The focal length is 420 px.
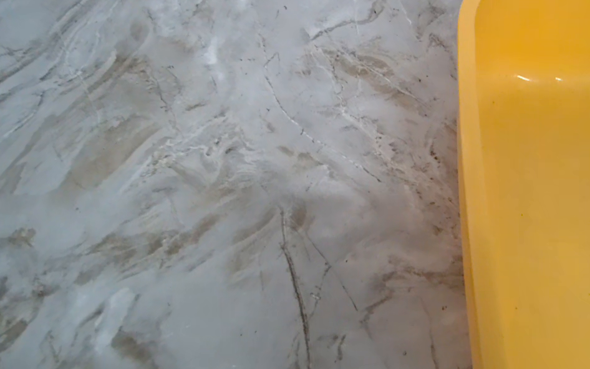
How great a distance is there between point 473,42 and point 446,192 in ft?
0.26

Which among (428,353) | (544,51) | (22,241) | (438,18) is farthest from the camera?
(438,18)

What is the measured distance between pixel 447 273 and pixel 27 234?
0.22 meters

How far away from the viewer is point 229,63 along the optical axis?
28.2cm

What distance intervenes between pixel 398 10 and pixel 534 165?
13.9 cm

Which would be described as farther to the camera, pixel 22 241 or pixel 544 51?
pixel 22 241

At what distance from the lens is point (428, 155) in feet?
0.77

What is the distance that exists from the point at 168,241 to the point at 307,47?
0.472 ft

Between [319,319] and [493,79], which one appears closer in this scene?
[319,319]

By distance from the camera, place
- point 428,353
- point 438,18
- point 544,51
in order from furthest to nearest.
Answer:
point 438,18 → point 544,51 → point 428,353

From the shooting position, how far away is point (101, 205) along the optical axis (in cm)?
24.9

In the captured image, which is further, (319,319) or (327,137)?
(327,137)

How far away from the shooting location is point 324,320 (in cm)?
20.5

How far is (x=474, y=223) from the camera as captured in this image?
141 millimetres

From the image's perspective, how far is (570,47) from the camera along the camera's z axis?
0.712ft

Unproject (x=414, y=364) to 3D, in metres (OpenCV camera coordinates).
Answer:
(0.057, 0.079, 0.190)

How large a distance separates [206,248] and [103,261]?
2.09 inches

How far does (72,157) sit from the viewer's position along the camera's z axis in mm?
266

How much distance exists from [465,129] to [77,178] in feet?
0.71

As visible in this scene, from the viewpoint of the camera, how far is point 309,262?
21.8 cm

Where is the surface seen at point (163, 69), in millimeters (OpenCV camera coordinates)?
(-82, -69, 287)

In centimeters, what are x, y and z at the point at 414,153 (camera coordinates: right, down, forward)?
(7.1, -1.6, 23.7)

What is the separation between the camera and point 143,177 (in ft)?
0.83
